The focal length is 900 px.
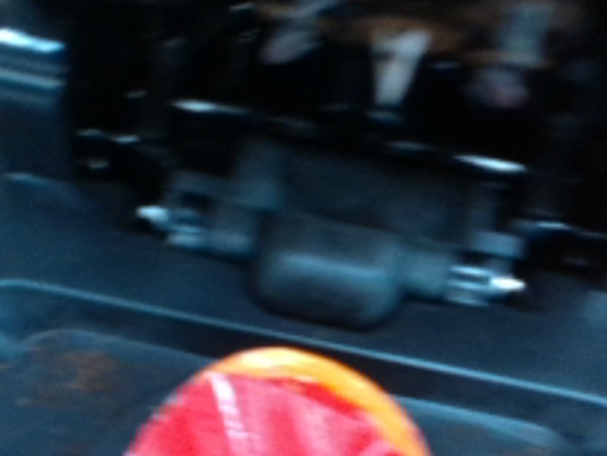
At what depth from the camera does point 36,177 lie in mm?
138

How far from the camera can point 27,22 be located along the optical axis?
113mm

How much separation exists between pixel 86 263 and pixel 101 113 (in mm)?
26

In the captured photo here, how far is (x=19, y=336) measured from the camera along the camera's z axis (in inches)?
5.22

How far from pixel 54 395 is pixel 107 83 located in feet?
0.16

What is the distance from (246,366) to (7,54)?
53 mm

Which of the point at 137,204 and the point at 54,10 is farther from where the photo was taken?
the point at 137,204

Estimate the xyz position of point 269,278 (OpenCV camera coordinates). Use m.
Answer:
(-0.005, 0.007, 0.133)

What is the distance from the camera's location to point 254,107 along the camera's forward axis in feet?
0.49

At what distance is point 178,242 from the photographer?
0.14 meters

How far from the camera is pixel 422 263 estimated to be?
135mm

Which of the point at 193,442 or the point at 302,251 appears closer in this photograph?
the point at 193,442

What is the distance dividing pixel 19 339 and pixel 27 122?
32mm

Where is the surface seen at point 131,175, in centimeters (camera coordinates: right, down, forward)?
(-2.8, -0.9, 14.5)

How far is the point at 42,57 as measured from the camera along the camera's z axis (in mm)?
120

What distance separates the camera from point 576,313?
0.458ft

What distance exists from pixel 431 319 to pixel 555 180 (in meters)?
0.03

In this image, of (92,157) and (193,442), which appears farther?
(92,157)

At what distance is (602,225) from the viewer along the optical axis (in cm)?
14.1

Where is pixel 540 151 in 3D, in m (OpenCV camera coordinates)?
(0.038, -0.012, 0.145)

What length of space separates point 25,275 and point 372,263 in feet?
0.17
